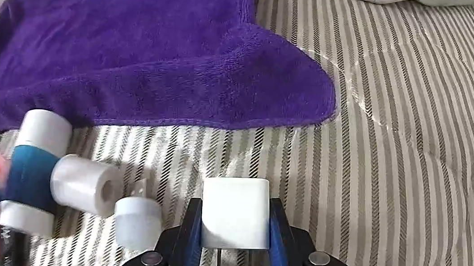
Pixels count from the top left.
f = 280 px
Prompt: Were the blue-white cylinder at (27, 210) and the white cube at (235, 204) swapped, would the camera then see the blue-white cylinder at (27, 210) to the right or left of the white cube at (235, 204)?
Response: Right.

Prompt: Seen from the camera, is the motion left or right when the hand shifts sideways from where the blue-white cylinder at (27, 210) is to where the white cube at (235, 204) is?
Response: Right.

